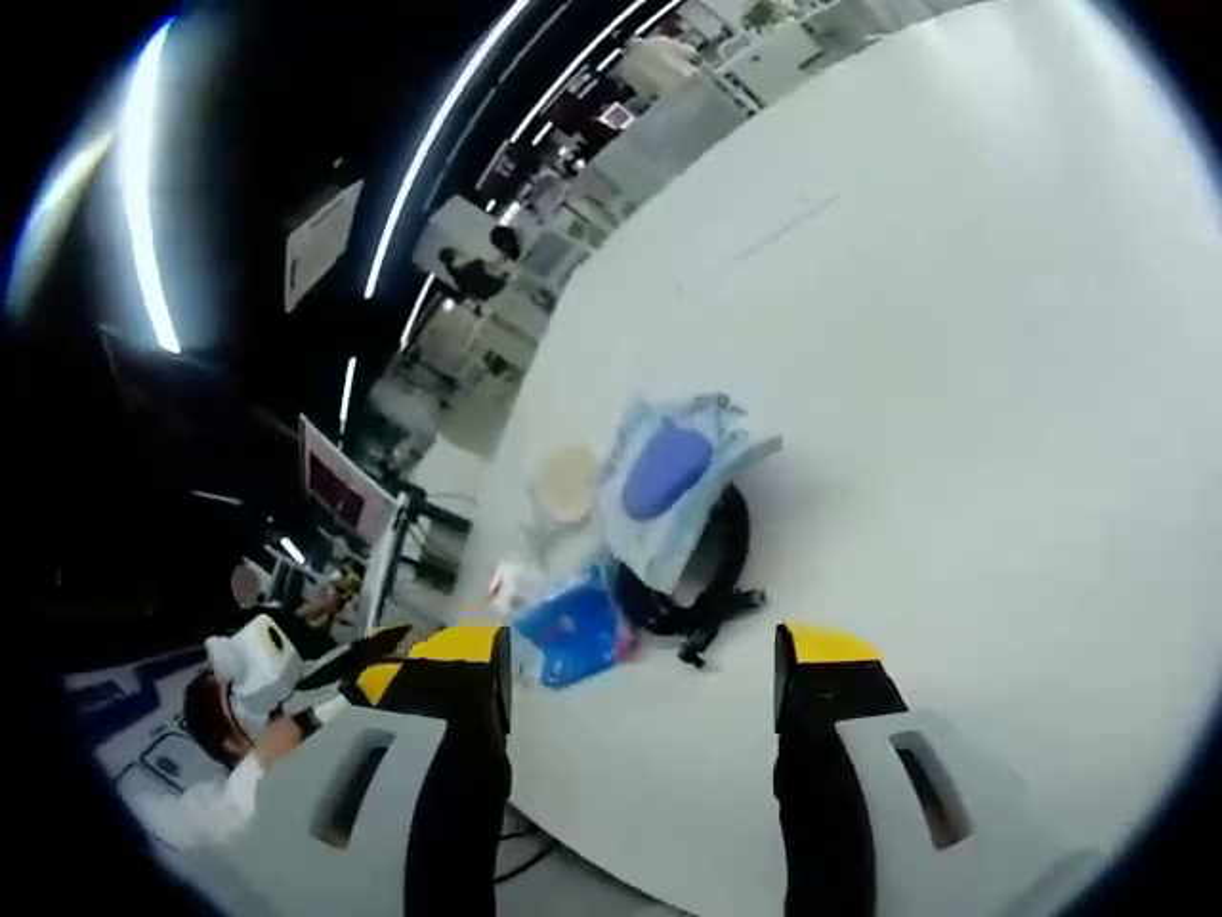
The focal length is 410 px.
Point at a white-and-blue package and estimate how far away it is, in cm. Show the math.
Location: (676, 453)
Edge pixels: (611, 551), (728, 395)
Apparent span = √((728 - 611)² + (551 - 395)²) = 195 px
Real span ≈ 13.8 cm
Distance from the camera = focal length × real span / apparent span = 410 × 13.8 / 195 = 29.0 cm
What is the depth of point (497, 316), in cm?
362.7
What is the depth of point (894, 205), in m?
0.248
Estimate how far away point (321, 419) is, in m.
4.299
